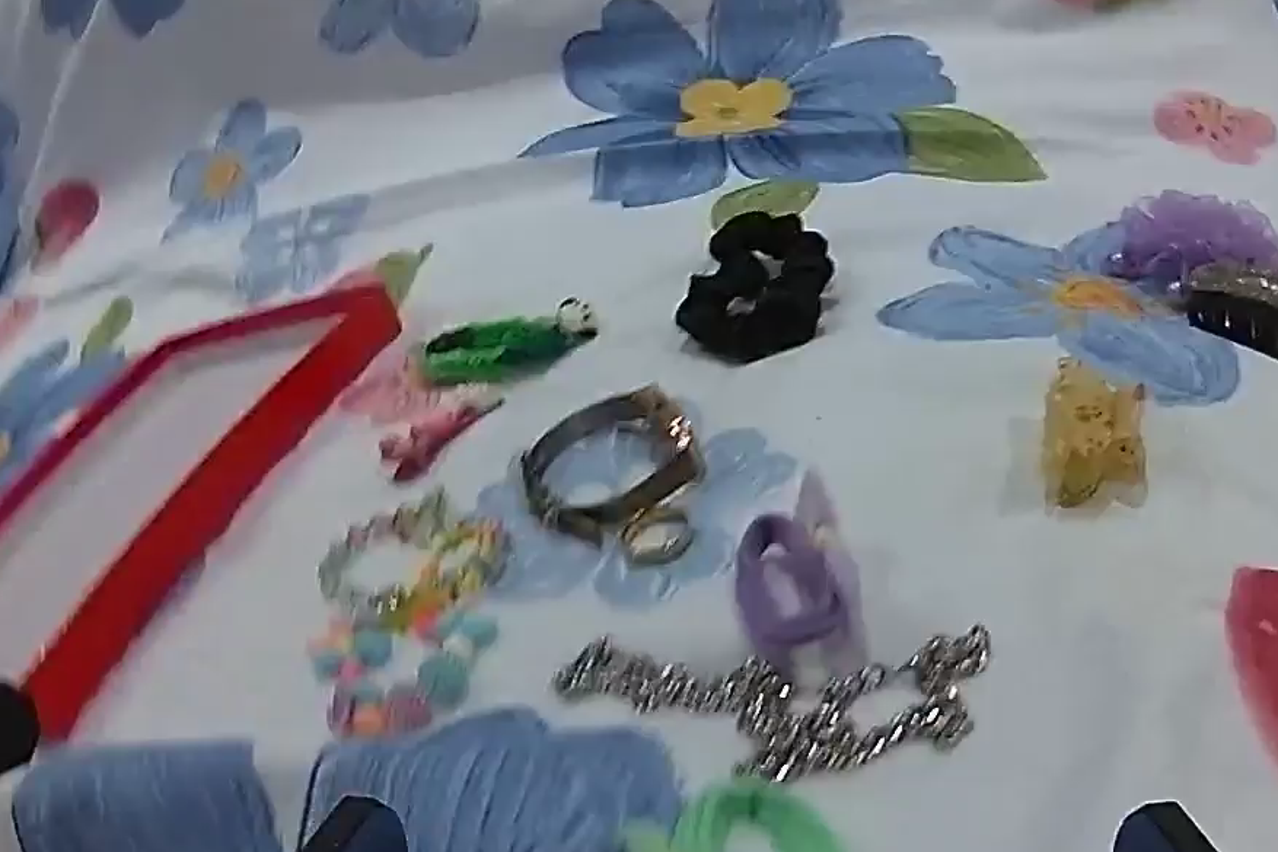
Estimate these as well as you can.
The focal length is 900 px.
1. Measure the width of the black scrunchie at (754, 305) from the image. Report lengths in cm. Format: JSON
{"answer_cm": 5.2}
2. Depth to the black scrunchie at (754, 305), please. Report lengths in cm. Format: JSON
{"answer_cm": 38.4}
3. please estimate depth for the yellow clip at (1095, 443)
Report lengths in cm. Format: JSON
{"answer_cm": 28.6}
